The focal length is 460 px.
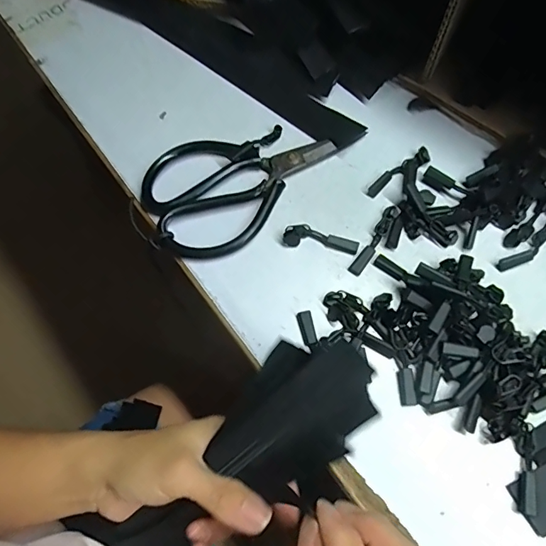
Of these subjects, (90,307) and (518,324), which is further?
(90,307)

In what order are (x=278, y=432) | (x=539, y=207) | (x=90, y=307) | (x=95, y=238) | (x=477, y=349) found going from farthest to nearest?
(x=90, y=307)
(x=95, y=238)
(x=539, y=207)
(x=477, y=349)
(x=278, y=432)

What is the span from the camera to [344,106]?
39.4 centimetres

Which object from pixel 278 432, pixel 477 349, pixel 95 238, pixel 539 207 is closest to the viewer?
pixel 278 432

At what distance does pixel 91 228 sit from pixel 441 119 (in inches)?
58.02

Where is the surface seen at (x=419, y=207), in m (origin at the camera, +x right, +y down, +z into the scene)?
(0.110, -0.049, 0.340)

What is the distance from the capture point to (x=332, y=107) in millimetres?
397

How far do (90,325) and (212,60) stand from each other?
165.9 cm

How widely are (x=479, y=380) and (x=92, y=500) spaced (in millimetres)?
243

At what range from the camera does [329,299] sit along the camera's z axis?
1.049ft

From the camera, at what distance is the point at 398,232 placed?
1.120 ft

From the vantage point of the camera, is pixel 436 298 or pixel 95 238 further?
pixel 95 238

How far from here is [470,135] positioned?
0.378 m

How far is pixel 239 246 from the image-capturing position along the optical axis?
342 mm

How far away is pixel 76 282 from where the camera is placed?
1770 mm

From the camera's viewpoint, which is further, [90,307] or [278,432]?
[90,307]

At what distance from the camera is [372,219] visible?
1.154 ft

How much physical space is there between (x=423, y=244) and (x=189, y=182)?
0.609 ft

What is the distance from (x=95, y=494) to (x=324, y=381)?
14.7 centimetres

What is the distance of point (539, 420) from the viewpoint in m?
0.289

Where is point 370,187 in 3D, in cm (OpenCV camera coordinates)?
(7.6, -6.7, 35.9)

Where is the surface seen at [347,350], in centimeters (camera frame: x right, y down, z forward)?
(4.0, 4.1, 24.5)

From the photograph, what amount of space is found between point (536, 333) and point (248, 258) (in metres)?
0.207
